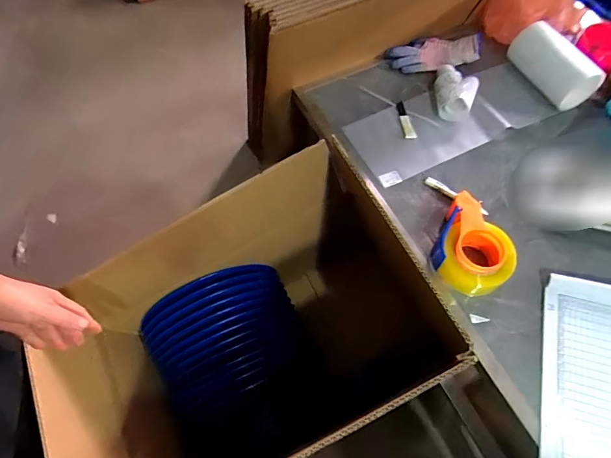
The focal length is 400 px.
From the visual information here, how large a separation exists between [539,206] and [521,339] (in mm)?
262

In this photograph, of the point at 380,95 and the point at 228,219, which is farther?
the point at 380,95

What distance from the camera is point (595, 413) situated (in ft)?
1.977

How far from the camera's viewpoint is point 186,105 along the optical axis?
2.076 meters

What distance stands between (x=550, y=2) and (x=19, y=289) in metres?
1.176

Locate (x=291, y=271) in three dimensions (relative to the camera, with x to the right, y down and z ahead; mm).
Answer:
(-38, 116, 1097)

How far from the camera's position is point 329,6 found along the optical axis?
765mm

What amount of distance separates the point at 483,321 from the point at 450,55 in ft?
2.005

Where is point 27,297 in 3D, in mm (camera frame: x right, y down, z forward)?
(-312, 77, 453)

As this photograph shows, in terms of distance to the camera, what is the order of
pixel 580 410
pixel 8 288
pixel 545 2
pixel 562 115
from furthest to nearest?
1. pixel 545 2
2. pixel 562 115
3. pixel 580 410
4. pixel 8 288

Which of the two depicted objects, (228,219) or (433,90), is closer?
(228,219)

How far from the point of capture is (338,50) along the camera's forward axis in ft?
2.964

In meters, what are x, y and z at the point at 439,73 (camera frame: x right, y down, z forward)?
(0.297, -0.345, 0.894)

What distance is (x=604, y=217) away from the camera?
0.734 metres

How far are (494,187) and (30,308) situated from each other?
2.558 ft

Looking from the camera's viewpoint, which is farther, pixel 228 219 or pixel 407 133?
pixel 407 133

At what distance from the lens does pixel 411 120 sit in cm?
88.4

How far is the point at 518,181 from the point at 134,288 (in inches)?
29.74

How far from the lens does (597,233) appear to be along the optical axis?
28.58 inches

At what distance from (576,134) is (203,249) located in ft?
2.574

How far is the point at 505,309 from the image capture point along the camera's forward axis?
0.688 metres

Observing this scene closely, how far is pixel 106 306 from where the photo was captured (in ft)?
2.374

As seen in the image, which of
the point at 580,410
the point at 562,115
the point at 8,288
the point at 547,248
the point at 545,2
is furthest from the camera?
the point at 545,2
